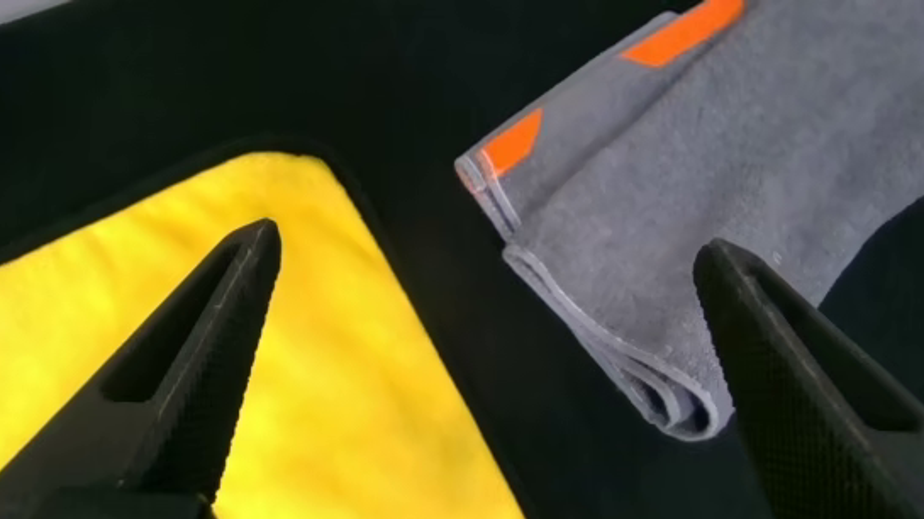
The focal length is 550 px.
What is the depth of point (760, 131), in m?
0.337
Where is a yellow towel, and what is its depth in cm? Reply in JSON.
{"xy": [361, 472], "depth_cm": 25.3}
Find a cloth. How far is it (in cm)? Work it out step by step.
Position in the image: (795, 121)
Edge pixels: (640, 33), (845, 264)
Span in the image = √((845 - 640)² + (264 - 33)²) = 309 px
Physical span ≈ 18.9 cm
Depth = focal length × physical span / span in the image = 550 × 18.9 / 309 = 33.6 cm
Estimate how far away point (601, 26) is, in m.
0.333
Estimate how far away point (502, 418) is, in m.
0.276
